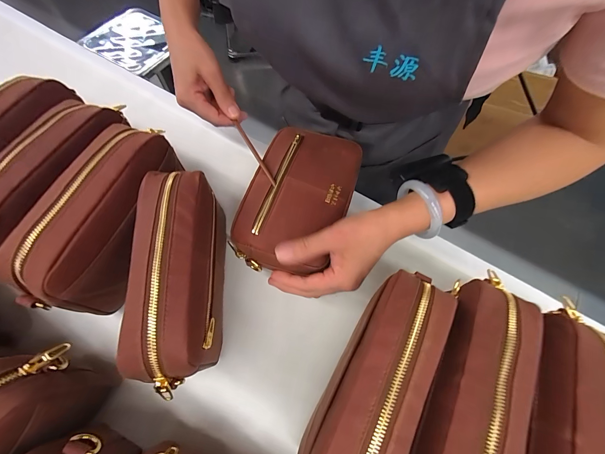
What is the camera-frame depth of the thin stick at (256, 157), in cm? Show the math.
Edge pixels: (235, 121), (275, 186)
Physical size across the line of sight ≈ 9.7 cm
Apparent size = sqrt((275 - 235)^2 + (186 - 121)^2) = 76 px
Focal length ≈ 270 px
Distance = focal length * physical size / apparent size = 270 * 9.7 / 76 = 34.5 cm
